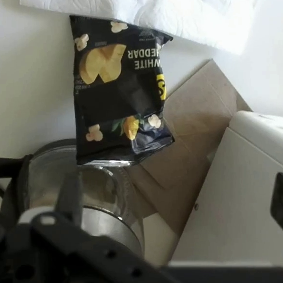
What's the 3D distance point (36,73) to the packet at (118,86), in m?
Around 0.120 m.
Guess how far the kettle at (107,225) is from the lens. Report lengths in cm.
Around 31.5 cm.
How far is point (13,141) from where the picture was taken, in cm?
45.2 cm, roughly.
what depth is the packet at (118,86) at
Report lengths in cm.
The camera is 37.9 cm from the packet at (118,86).
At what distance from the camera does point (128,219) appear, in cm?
Estimated at 34.7 cm.
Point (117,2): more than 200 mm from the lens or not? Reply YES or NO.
YES
